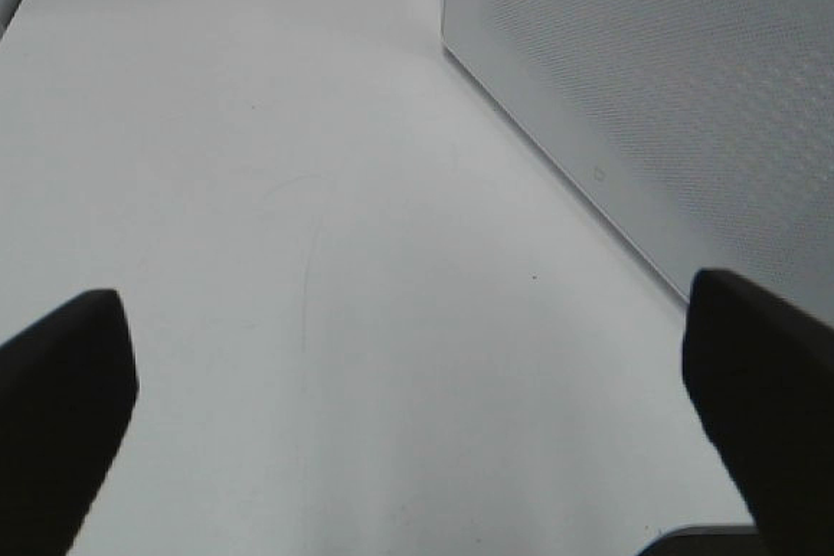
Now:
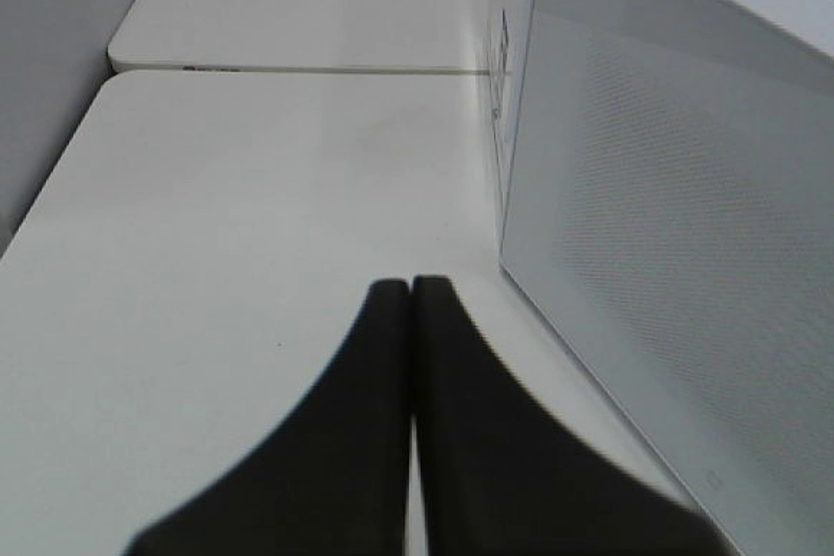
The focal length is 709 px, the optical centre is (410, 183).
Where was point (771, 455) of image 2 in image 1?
[640, 139]
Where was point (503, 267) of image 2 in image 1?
[445, 47]
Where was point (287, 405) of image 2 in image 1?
[262, 148]
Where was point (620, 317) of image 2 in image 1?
[535, 62]
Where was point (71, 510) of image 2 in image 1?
[87, 219]
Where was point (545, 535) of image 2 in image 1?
on the gripper
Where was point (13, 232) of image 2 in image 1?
[5, 26]
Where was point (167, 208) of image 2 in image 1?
[145, 6]
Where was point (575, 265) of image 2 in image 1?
[501, 26]
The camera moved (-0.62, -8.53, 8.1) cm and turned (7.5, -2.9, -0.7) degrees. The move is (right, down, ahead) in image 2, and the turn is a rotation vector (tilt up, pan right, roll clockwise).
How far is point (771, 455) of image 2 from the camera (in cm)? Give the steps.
Match in image 1: (640, 139)
Lens distortion: small
Without the rotation = (640, 139) rotated by (-7.5, 2.9, 0.7) degrees = (681, 235)
Shift in y = 235 - 455 = -220 px
Pixels from centre = 235 - 183 = 52 px
Depth = (focal length * move down - pixels from centre * move ahead) / shift = (709 * (-8.53) - 52 * 8.1) / (-220) = (-6047.77 - 421.2) / (-220) = -6468.97 / (-220) = 29.4 cm
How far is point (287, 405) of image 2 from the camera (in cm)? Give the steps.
Match in image 1: (262, 148)
Lens distortion: small
Without the rotation = (262, 148) rotated by (-7.5, 2.9, 0.7) degrees = (299, 239)
Shift in y = 239 - 405 = -166 px
Pixels from centre = 239 - 183 = 56 px
Depth = (focal length * move down - pixels from centre * move ahead) / shift = (709 * (-8.53) - 56 * 8.1) / (-166) = (-6047.77 - 453.6) / (-166) = -6501.37 / (-166) = 39.2 cm
